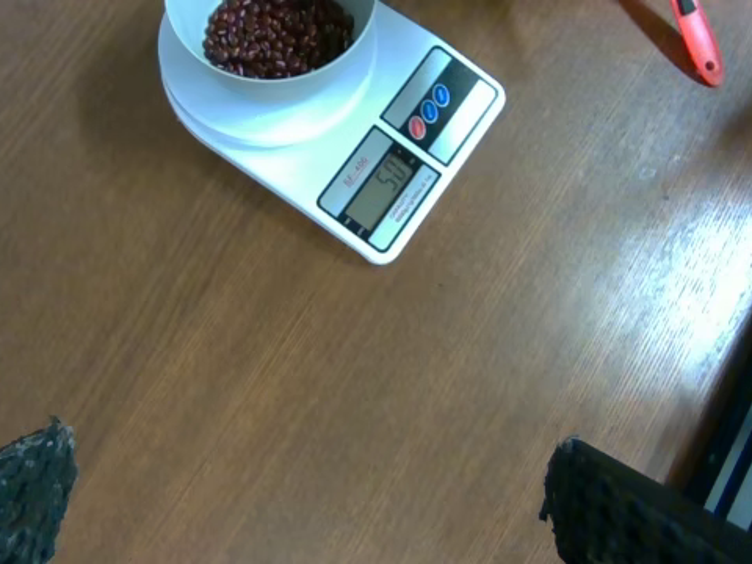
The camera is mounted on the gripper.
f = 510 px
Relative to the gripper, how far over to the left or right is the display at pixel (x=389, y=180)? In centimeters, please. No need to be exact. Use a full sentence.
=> The lateral move that lines the hand up with the display at pixel (x=389, y=180) is 5 centimeters right.
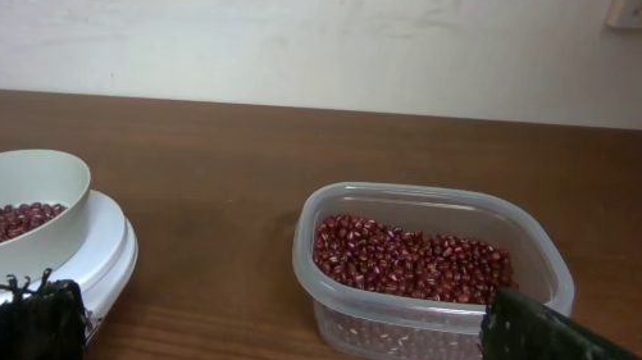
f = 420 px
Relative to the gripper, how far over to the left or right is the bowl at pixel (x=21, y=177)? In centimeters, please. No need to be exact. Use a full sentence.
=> The lateral move that lines the hand up with the bowl at pixel (x=21, y=177) is 21 centimeters left.
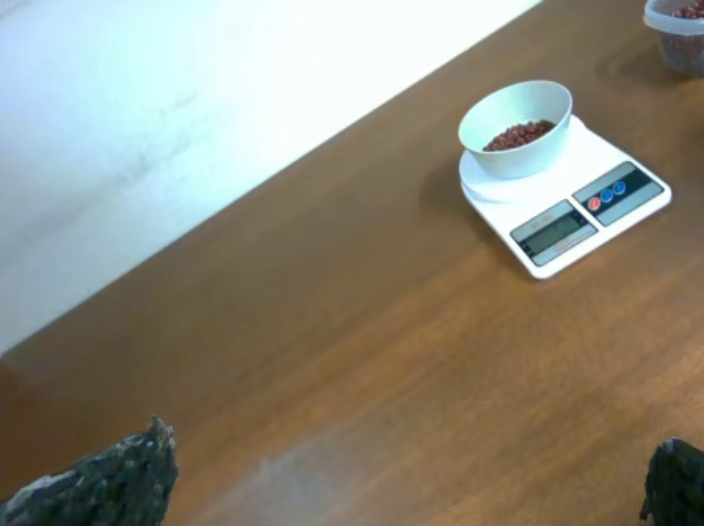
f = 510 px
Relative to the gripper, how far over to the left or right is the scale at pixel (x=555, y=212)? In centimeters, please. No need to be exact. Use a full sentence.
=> The lateral move that lines the hand up with the scale at pixel (x=555, y=212) is 13 centimeters right.
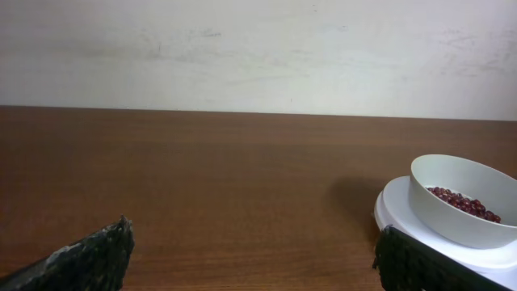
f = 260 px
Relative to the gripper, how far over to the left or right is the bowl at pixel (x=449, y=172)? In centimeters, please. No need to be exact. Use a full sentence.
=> The lateral move that lines the hand up with the bowl at pixel (x=449, y=172) is 24 centimeters right.
